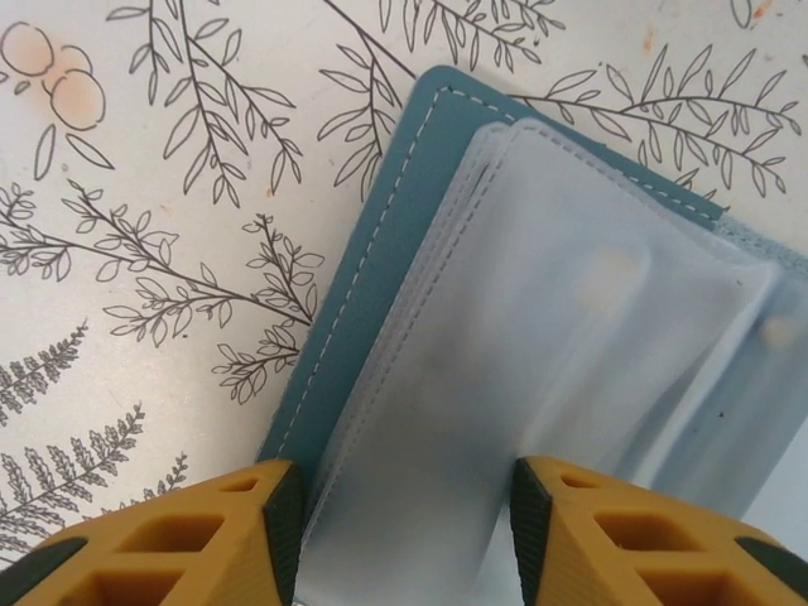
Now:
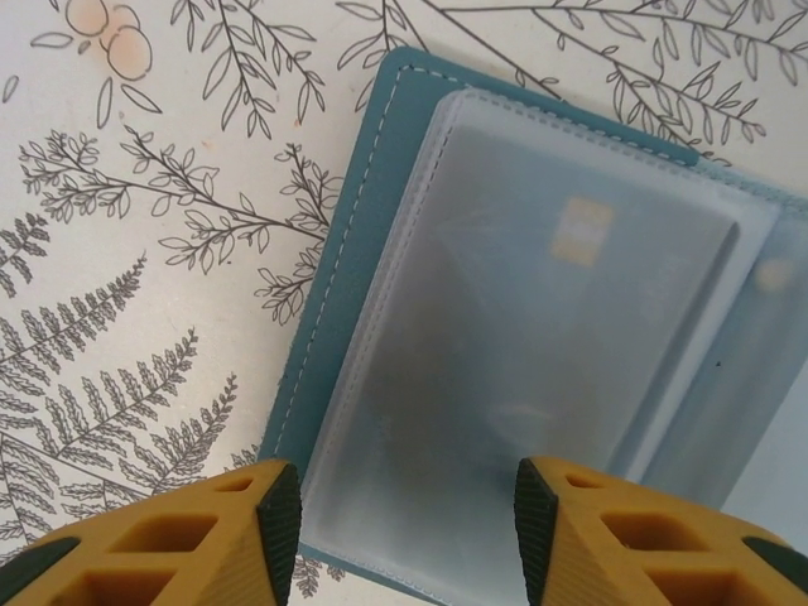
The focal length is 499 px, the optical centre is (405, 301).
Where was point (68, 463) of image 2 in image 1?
out of view
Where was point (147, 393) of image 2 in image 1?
[81, 472]
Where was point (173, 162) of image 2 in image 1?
[125, 224]
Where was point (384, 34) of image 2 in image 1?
[370, 108]
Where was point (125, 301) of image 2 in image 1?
[60, 371]
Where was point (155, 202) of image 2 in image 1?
[102, 266]
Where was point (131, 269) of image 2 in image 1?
[69, 337]
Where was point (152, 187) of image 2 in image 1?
[98, 249]
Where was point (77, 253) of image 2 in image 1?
[3, 316]
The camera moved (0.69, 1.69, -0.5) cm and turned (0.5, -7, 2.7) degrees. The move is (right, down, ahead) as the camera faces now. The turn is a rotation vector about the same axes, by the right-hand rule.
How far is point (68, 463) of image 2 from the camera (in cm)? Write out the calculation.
In image 1: out of view, so can't triangulate
Depth by eye ≈ 11.2 cm
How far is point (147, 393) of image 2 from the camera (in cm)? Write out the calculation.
In image 1: (81, 472)
Lens distortion: small
With the camera's turn undone = (81, 472) rotated by (-0.5, 7, -2.7) degrees = (169, 478)
Disparity in y = 478 - 393 = 85 px
Pixels from centre = 478 - 301 = 177 px
Depth = (focal length * move down - pixels from centre * move ahead) / disparity = (499 * 1.69 - 177 * (-0.5)) / 85 = (843.31 - (-88.5)) / 85 = 931.81 / 85 = 11.0 cm
